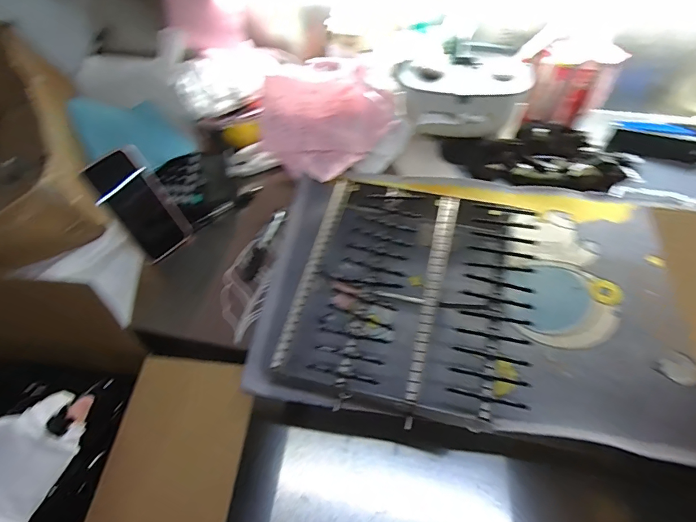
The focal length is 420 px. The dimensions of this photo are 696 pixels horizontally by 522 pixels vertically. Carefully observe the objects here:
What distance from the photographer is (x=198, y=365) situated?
0.547 metres

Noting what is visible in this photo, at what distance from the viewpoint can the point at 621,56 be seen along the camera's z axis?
675 mm

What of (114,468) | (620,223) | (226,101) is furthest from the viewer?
(226,101)

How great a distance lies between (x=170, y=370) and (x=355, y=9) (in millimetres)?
660

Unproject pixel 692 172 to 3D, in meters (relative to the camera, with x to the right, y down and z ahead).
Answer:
(0.574, -0.148, 0.717)

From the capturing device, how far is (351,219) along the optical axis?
0.582 metres

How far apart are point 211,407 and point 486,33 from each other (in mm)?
752

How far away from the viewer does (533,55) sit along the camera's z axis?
72.2 cm

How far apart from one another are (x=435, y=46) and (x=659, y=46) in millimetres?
376

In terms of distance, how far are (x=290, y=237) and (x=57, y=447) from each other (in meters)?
0.380

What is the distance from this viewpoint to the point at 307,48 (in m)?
0.932

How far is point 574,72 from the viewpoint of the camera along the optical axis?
70.4 centimetres

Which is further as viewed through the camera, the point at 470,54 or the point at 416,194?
the point at 470,54

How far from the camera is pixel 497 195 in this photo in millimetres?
675

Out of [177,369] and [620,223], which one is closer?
[177,369]

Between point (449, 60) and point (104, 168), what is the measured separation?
1.913 ft

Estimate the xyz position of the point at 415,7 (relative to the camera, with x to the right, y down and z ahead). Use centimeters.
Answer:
(11.8, -44.5, 74.2)

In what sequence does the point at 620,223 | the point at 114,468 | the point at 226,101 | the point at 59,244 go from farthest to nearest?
the point at 226,101, the point at 620,223, the point at 59,244, the point at 114,468

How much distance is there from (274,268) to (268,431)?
0.236m

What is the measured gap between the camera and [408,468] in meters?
0.624

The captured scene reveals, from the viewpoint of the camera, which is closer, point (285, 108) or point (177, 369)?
point (177, 369)

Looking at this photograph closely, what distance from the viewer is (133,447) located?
1.638 ft

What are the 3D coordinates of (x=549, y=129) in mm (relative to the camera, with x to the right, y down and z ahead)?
(353, -232, 748)
